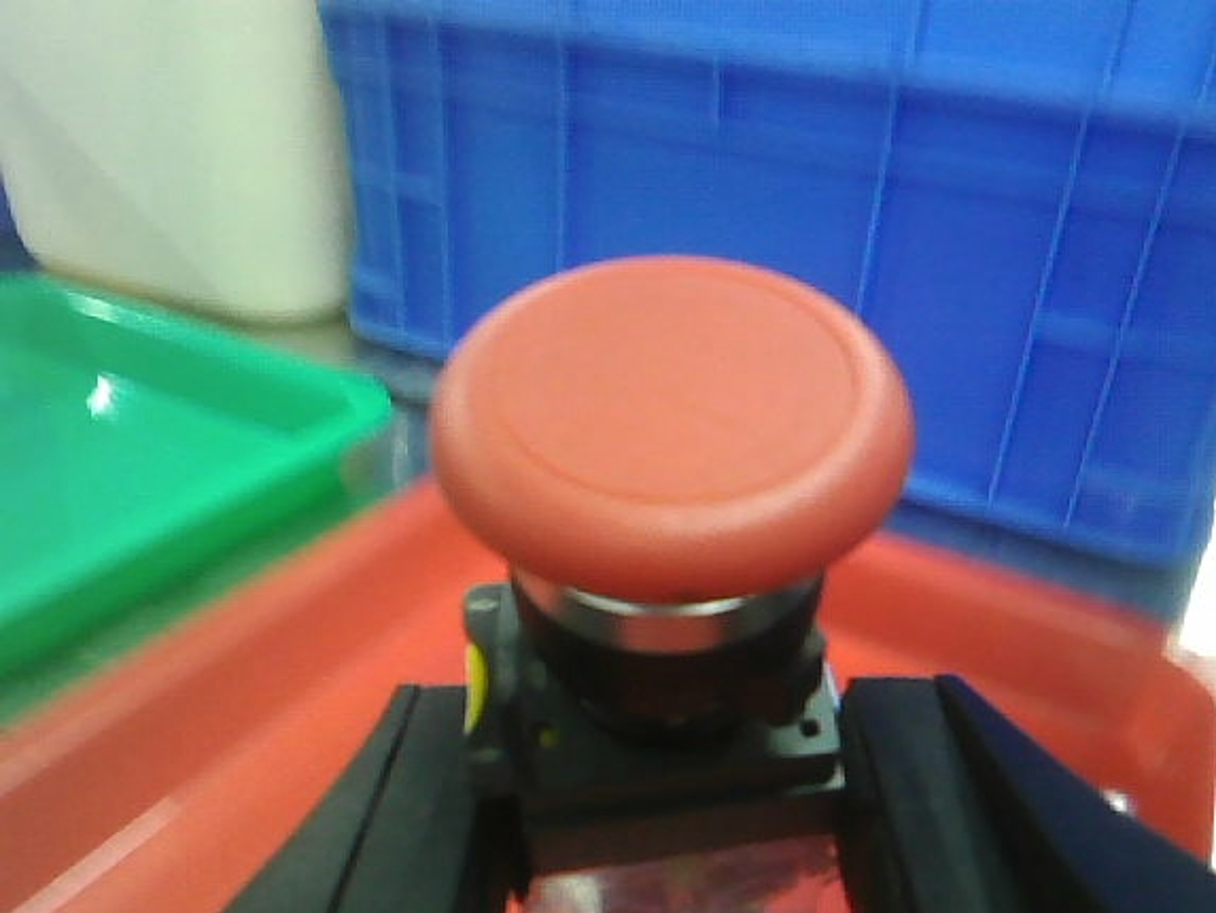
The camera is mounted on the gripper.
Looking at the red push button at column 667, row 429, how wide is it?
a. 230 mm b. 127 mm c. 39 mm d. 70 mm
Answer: c
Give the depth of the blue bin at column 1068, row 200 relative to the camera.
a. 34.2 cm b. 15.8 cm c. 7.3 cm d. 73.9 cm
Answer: a
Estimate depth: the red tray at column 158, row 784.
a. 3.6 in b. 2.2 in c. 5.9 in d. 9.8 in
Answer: d
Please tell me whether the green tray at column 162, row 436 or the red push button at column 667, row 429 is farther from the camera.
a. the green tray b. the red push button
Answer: a
